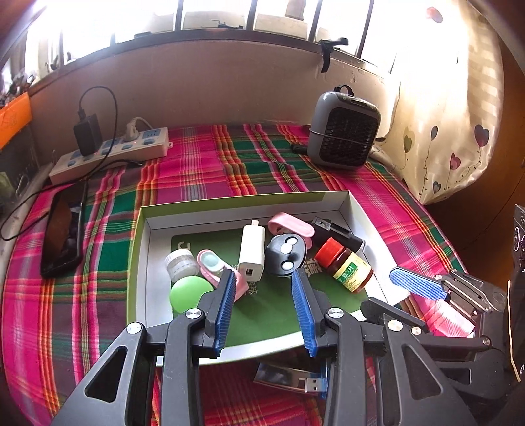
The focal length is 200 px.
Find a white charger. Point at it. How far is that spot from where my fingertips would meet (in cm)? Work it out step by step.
Where the fingertips would meet: pixel (261, 275), depth ~ 13.1 cm
White charger: pixel (252, 244), depth ~ 16.7 cm
Forward = object depth - fingertip depth = 16.7 - 13.1 = 3.6 cm
Right of the fingertips ~ -0.8 cm
Down from the fingertips ~ -1.6 cm
Straight-line distance = sqrt(forward**2 + right**2 + down**2) = sqrt(3.6**2 + (-0.8)**2 + (-1.6)**2) = 4.0 cm
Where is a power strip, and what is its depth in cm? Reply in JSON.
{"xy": [152, 144], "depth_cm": 27.6}
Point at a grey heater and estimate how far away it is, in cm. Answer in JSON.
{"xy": [345, 123], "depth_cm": 26.8}
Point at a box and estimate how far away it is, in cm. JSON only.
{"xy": [210, 222], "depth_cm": 21.0}
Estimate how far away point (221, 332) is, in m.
0.074
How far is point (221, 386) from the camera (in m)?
0.116
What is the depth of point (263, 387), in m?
0.119
